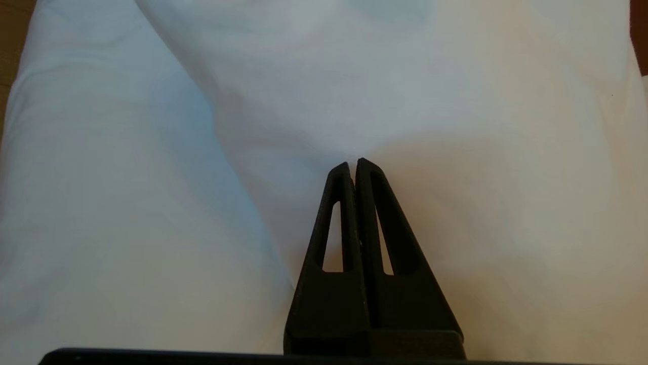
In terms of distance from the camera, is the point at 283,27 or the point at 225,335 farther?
the point at 225,335

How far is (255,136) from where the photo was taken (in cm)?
13.9

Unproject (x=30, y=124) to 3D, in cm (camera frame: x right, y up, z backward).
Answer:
(-16.4, 3.5, -18.2)

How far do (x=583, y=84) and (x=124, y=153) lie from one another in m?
0.233

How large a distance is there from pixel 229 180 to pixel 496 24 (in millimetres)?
161

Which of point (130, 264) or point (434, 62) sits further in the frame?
point (130, 264)

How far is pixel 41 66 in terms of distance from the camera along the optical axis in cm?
19.5

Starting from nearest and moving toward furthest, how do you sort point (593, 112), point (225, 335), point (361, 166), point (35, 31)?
point (361, 166) < point (593, 112) < point (225, 335) < point (35, 31)

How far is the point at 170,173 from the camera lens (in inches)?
7.53

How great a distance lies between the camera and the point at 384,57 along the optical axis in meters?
0.125

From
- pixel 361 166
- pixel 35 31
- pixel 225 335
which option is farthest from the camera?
pixel 35 31

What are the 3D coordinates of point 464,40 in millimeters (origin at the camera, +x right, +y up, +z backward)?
(55, 58, -128)

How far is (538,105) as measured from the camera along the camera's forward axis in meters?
0.134

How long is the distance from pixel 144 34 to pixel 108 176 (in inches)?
4.08

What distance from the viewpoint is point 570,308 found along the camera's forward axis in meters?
0.136

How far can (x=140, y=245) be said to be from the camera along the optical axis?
171mm

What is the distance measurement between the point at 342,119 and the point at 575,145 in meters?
0.101

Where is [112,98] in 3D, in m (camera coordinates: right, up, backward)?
(-0.126, 0.053, -0.195)

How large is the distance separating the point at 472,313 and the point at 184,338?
136mm

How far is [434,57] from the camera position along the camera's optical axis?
12.6cm

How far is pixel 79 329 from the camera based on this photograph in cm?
15.1

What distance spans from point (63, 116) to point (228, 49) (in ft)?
0.395

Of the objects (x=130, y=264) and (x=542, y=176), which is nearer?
(x=542, y=176)
